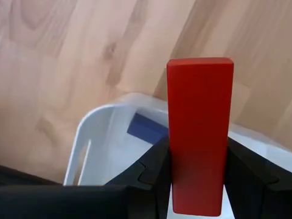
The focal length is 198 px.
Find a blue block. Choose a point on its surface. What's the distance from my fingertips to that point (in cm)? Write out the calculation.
Where the fingertips would meet: at (193, 146), depth ≈ 11.0 cm
Blue block: at (146, 128), depth ≈ 20.2 cm
Forward = object depth - fingertip depth = 20.2 - 11.0 = 9.2 cm
Right of the fingertips ≈ -3.9 cm
Down from the fingertips ≈ -0.1 cm
Straight-line distance = √(forward² + right² + down²) = √(9.2² + (-3.9)² + (-0.1)²) = 10.0 cm
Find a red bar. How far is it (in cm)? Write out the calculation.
Position in the image: (199, 109)
Opposite edges: (169, 136), (227, 136)
Apparent span = 227 - 169 = 58 px
Actual span ≈ 2.4 cm
Depth = focal length × actual span / apparent span = 198 × 2.4 / 58 = 8.2 cm
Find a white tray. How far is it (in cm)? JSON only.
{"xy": [95, 137], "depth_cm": 20.0}
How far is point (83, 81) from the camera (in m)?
0.189
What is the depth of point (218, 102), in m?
0.076
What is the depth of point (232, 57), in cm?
19.5
